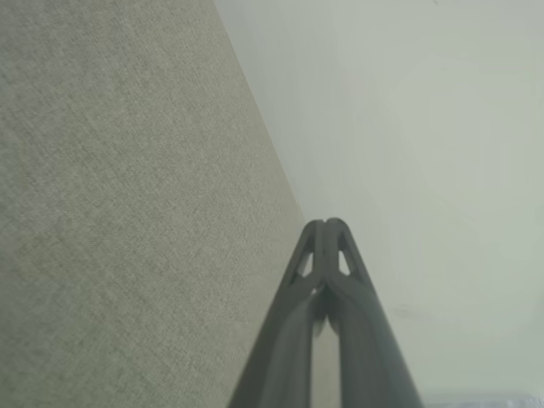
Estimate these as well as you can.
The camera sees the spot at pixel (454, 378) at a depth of 0.94 m.
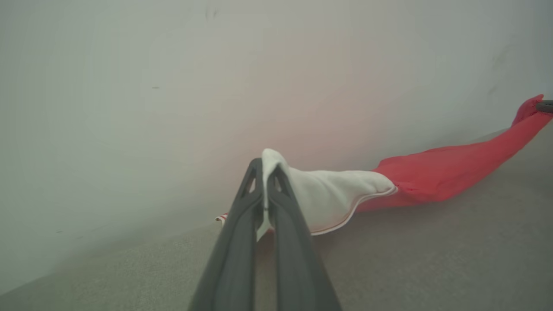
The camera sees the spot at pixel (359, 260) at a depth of 0.22 m.
